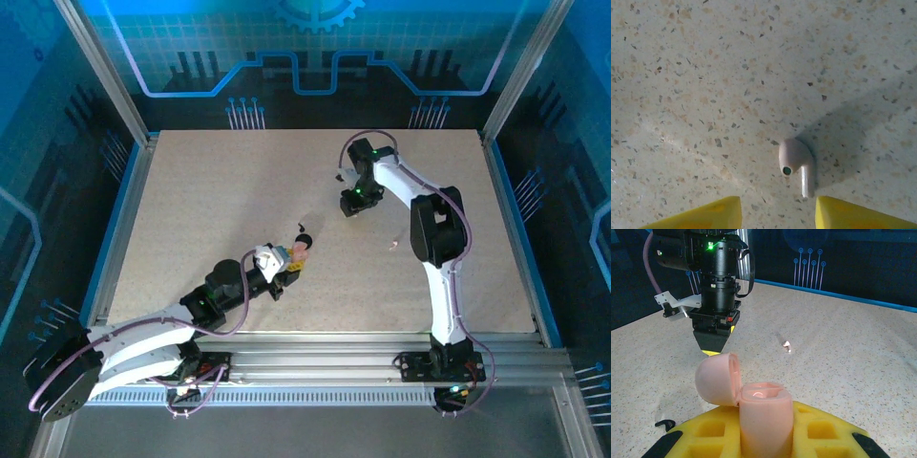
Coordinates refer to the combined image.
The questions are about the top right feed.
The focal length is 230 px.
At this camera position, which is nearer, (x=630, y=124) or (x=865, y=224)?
(x=865, y=224)

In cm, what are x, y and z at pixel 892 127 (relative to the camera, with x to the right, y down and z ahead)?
(5.6, 0.6, 9.7)

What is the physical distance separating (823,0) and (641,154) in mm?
117

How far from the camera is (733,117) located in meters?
0.11

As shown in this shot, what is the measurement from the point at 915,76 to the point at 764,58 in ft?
0.20

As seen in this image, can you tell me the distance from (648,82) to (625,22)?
28 millimetres

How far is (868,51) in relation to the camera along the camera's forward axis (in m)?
0.09

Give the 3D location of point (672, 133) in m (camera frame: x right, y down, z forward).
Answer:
(-0.046, 0.010, 0.119)

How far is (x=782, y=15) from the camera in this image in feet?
0.31

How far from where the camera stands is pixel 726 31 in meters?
0.10

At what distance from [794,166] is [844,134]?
0.03 meters

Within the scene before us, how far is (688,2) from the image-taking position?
100 mm

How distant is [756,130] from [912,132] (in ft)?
0.23

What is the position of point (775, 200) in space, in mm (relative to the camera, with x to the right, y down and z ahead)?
(6, 45, 117)

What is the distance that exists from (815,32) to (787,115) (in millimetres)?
37

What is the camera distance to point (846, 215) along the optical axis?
6.9cm

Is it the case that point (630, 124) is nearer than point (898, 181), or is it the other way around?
point (898, 181)

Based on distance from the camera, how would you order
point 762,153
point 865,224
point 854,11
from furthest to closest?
point 762,153
point 854,11
point 865,224

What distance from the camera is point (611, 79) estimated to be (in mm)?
117

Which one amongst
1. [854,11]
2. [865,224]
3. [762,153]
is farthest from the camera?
[762,153]

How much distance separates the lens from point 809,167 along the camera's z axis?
107 mm

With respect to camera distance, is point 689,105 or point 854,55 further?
point 689,105

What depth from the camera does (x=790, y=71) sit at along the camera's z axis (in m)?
0.10
